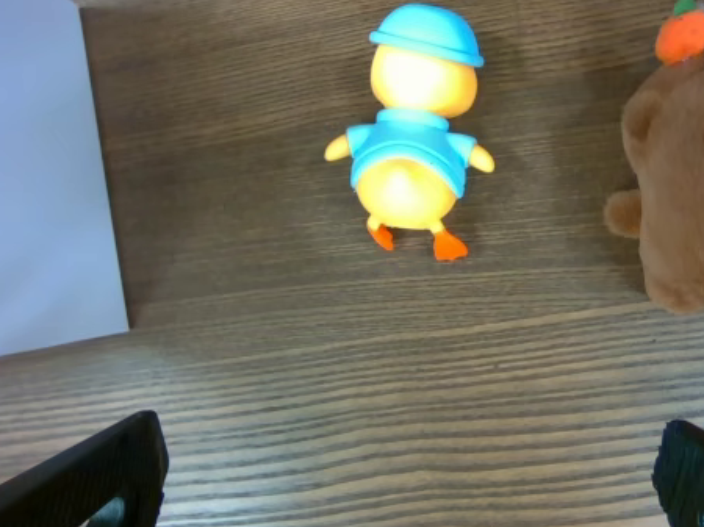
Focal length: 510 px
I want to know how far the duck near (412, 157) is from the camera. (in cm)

Roughly 21.8 cm.

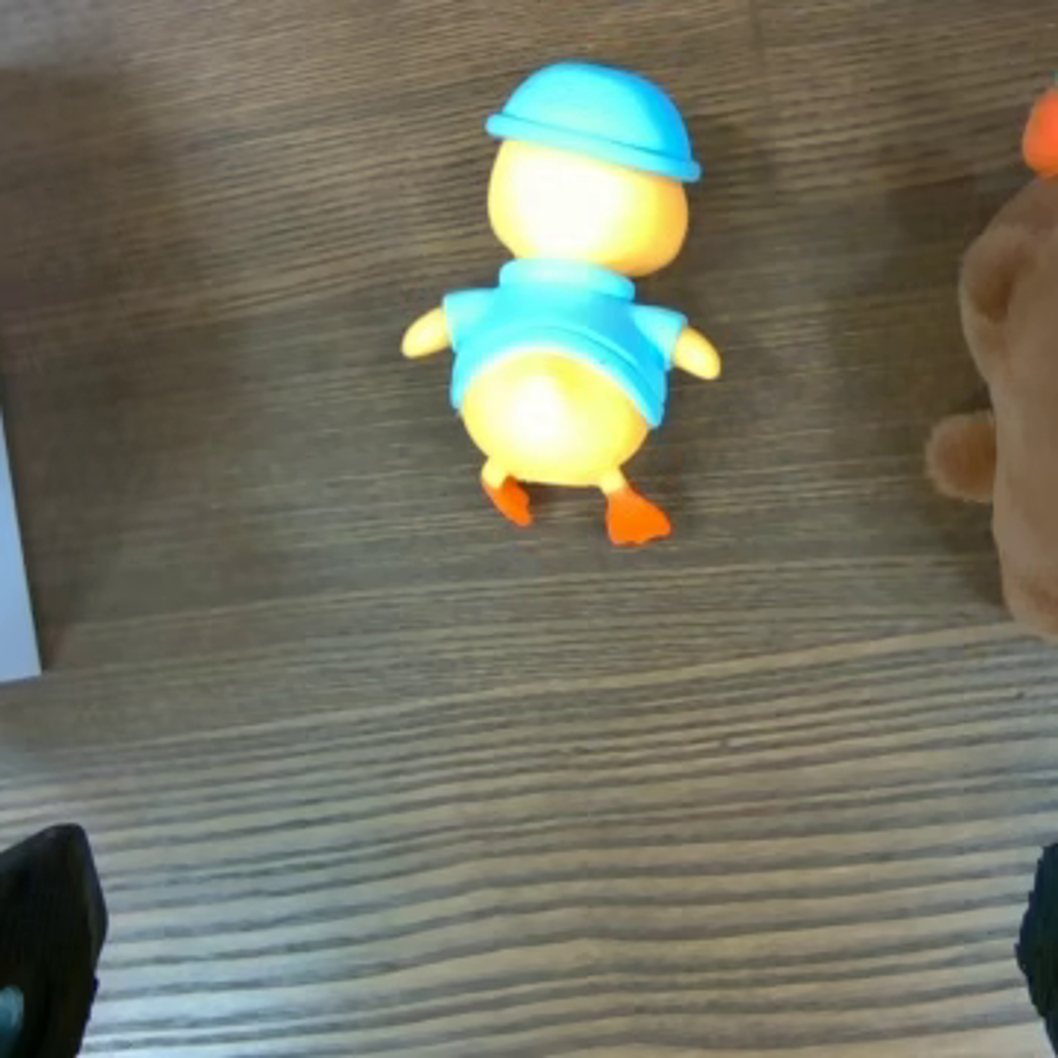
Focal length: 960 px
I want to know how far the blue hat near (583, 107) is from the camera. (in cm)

Roughly 22.4 cm.

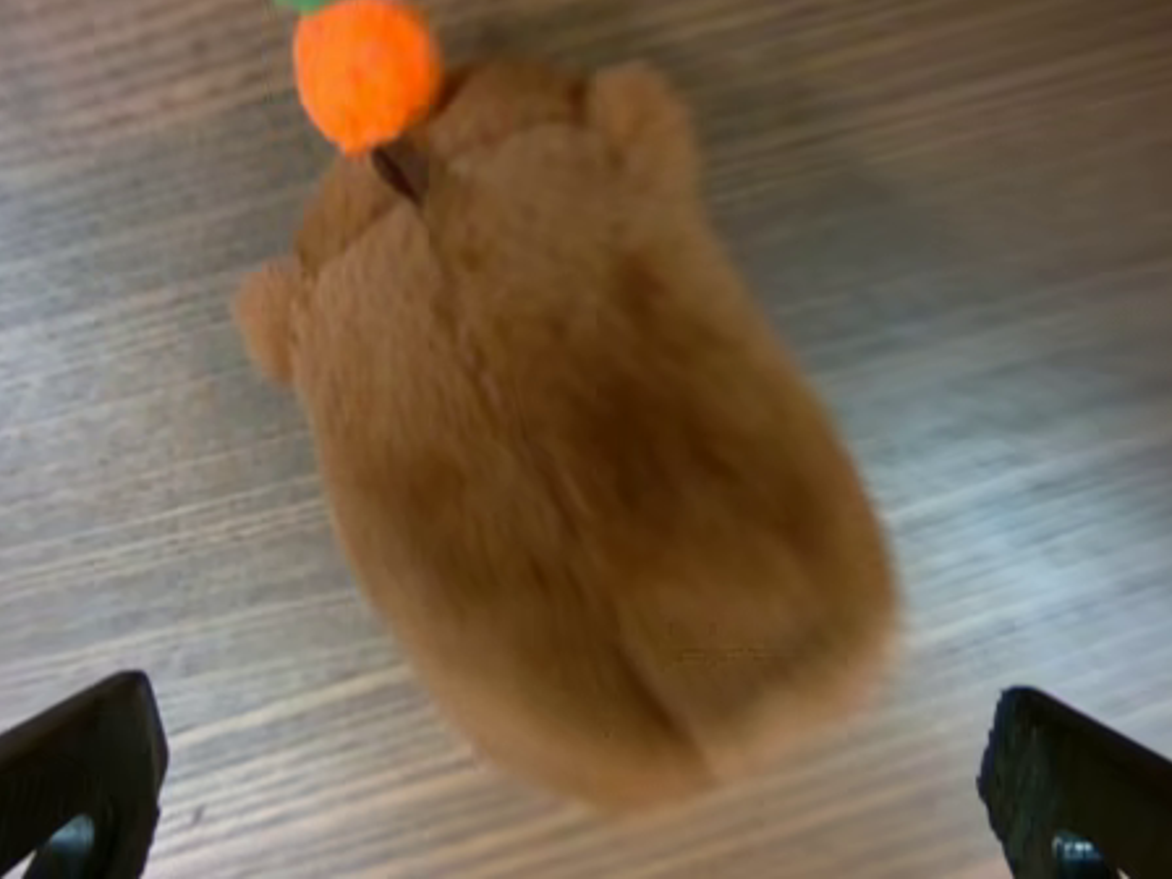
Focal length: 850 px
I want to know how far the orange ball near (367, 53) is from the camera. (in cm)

Roughly 11.6 cm.

